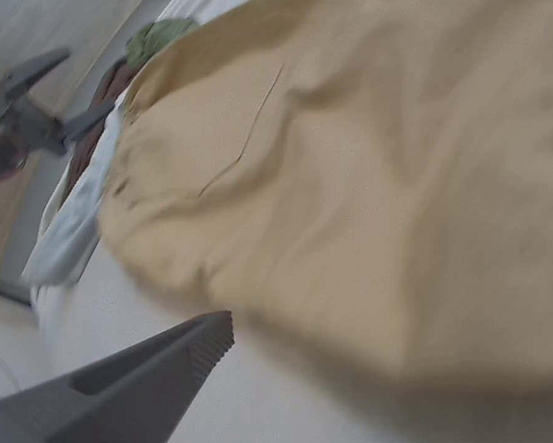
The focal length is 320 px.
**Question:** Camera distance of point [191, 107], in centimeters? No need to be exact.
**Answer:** It's about 25cm away.

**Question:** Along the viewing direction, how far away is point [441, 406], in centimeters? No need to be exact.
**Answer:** I'd estimate 9cm.

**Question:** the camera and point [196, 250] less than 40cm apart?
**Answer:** yes

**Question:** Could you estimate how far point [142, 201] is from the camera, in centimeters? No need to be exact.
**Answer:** Roughly 23cm.

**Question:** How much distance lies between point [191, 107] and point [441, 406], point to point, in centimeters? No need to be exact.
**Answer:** roughly 24cm

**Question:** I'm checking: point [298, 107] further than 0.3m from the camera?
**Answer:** no

